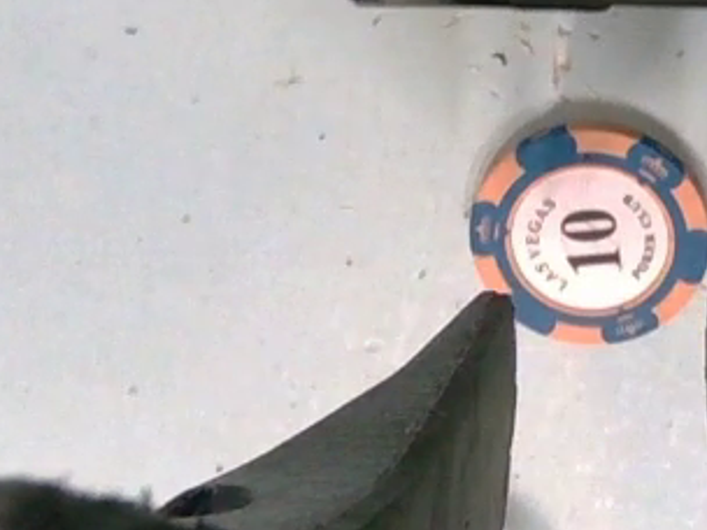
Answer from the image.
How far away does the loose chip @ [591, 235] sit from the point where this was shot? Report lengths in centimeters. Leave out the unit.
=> 16.4
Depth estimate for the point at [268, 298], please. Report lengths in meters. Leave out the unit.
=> 0.187
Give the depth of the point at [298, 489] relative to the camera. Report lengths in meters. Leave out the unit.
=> 0.081
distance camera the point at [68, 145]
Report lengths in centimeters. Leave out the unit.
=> 18.3
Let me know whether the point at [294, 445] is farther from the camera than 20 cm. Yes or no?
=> no
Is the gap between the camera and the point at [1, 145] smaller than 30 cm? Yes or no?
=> yes
